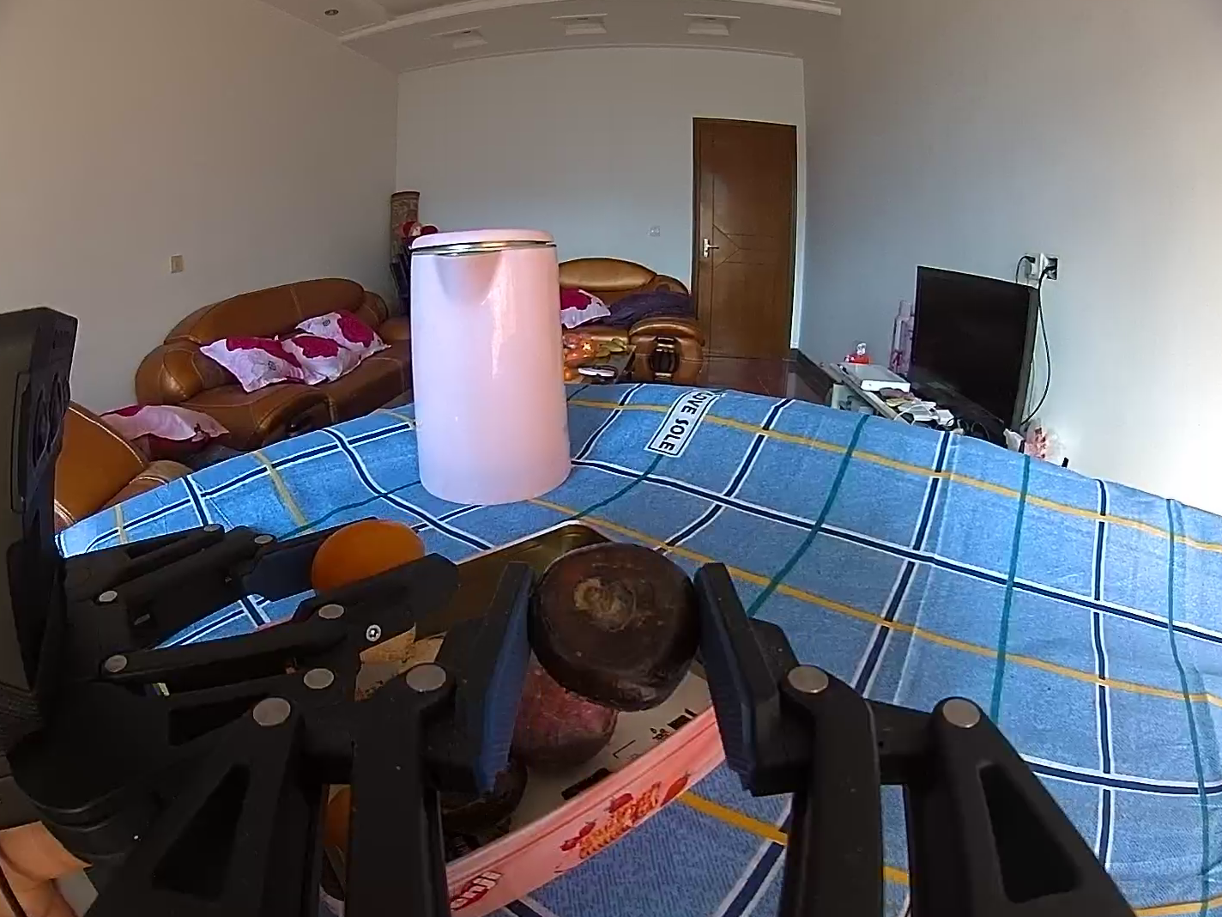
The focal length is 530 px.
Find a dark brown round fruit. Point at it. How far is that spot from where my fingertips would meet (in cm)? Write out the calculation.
Where the fingertips would meet: at (615, 587), depth ≈ 12.9 cm
Dark brown round fruit: at (616, 638), depth ≈ 10.3 cm
Ahead = object depth - fingertip depth = 10.3 - 12.9 = -2.6 cm
Right of the fingertips ≈ 0.0 cm
Down from the fingertips ≈ 0.4 cm
Total distance = √(ahead² + right² + down²) = √((-2.6)² + 0.0² + 0.4²) = 2.6 cm
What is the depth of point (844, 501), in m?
0.374
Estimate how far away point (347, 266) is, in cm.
350.4
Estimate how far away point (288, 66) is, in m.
2.380
